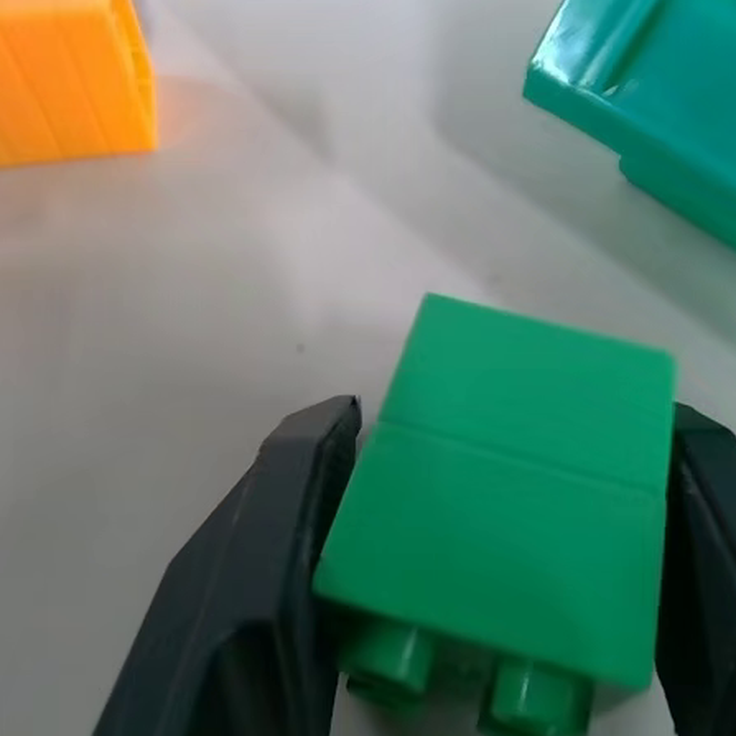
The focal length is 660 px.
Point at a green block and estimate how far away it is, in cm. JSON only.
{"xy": [493, 554], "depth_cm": 6.6}
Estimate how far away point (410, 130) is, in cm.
14.5
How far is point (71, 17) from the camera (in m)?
0.113
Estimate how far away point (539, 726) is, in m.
0.062
